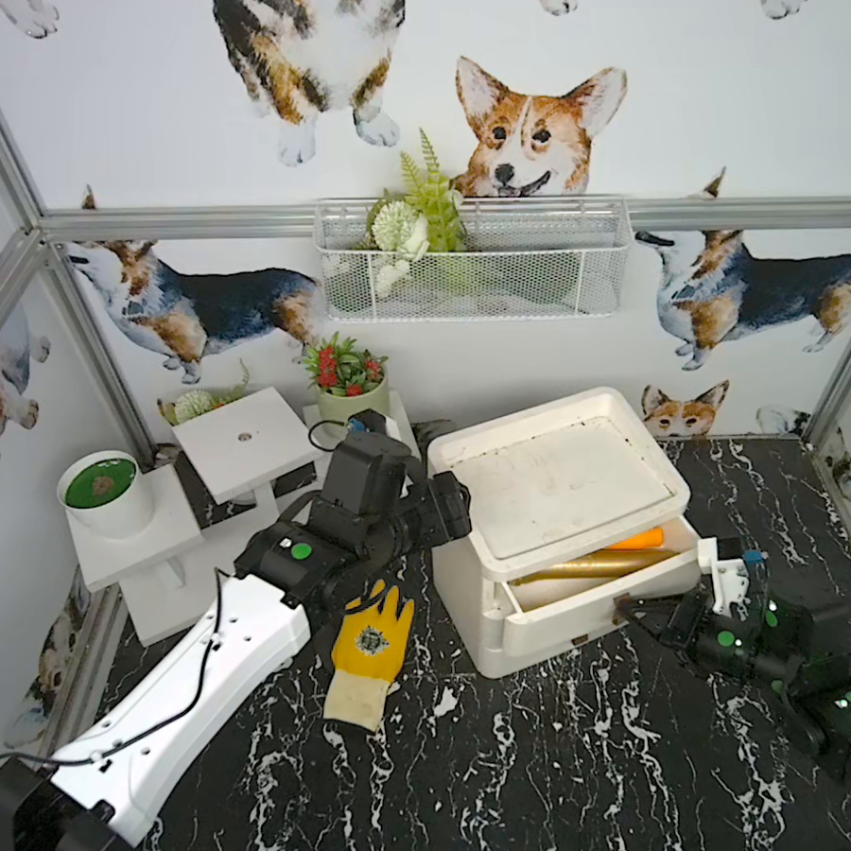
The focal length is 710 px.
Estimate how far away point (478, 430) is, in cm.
87.1
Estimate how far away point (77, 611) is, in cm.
105.1
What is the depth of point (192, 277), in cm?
101.4
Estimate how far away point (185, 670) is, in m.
0.47
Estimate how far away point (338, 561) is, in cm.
53.3
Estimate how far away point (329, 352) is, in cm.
91.7
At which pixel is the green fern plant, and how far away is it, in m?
(426, 215), 0.825 m
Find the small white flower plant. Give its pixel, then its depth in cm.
(190, 404), 106.9 cm
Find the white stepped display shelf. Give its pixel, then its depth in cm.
(245, 449), 92.7 cm
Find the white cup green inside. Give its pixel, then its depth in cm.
(108, 491), 86.9 cm
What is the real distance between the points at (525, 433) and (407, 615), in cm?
31.3
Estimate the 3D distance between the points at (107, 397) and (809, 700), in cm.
106.8
